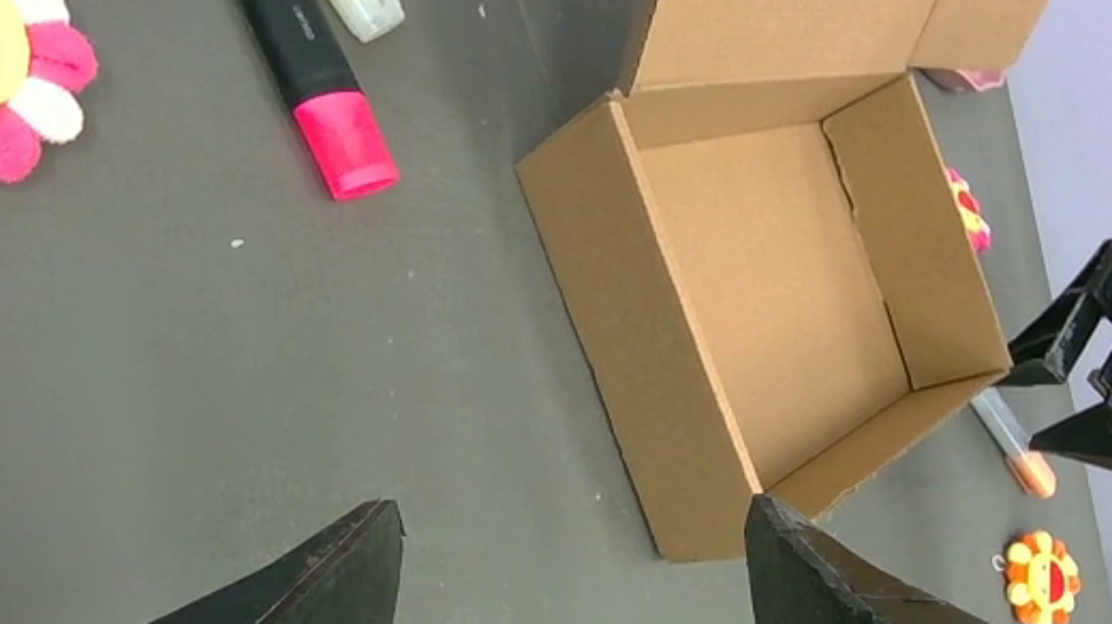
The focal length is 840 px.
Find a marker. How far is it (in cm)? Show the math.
Pixel: (309, 65)
Edge pixels: (268, 59), (327, 30)
Span in the image = sqrt((327 - 268)**2 + (59 - 30)**2) = 66 px
Actual span ~ 2.3 cm
Depth = focal length * actual span / span in the image = 840 * 2.3 / 66 = 29.3 cm
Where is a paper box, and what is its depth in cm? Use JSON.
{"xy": [751, 225], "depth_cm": 44.8}
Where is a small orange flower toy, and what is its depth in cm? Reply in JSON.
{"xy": [1040, 569], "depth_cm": 56.9}
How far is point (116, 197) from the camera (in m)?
0.246
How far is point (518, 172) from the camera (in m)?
0.347
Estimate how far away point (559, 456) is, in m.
0.337
